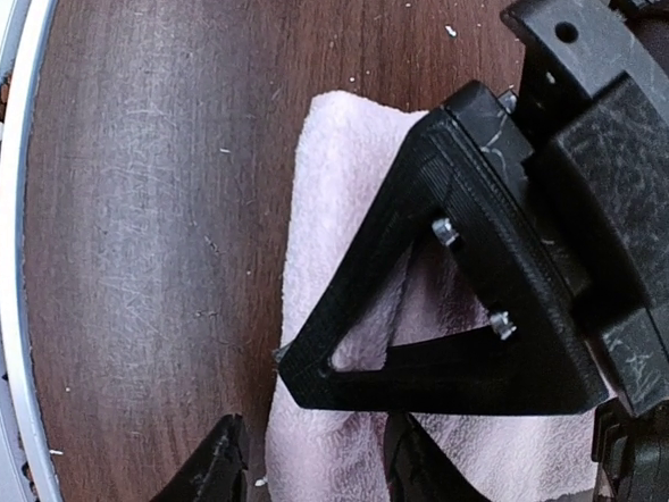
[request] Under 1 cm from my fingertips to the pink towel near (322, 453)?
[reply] Nope.
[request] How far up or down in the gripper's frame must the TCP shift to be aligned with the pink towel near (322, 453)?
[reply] Down 2.4 cm.
